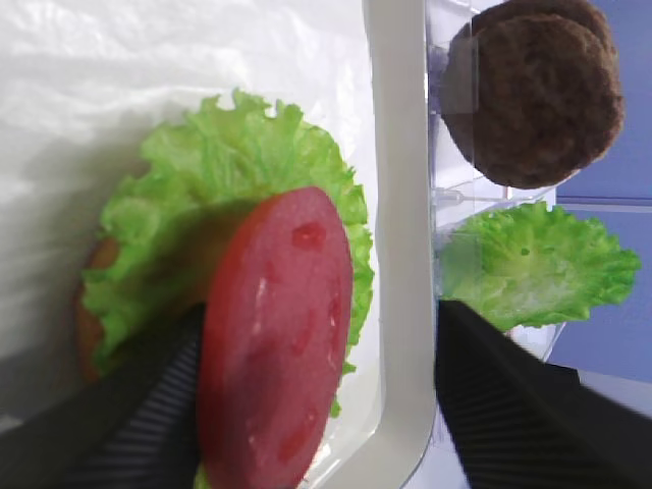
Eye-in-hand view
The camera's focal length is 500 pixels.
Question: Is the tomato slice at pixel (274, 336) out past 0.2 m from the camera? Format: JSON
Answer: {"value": false}

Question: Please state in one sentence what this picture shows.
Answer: The picture shows a red tomato slice between dark gripper fingers above green lettuce in a white tray, beside a clear container holding more food items.

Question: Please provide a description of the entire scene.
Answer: A red tomato slice is positioned over a piece of green lettuce in a white tray, with dark, blurred gripper fingers visible at the lower edge of the view. To the right, a clear container holds round brown patty-like items and another piece of green lettuce. A blue surface is visible at the far right.

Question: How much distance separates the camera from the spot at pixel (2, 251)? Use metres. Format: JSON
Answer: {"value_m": 0.110}

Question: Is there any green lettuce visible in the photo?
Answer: Yes, there is.

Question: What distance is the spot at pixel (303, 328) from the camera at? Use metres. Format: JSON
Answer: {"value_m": 0.128}

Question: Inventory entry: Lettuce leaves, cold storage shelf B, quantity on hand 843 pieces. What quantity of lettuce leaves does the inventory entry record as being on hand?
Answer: The inventory entry records 843 pieces on hand.

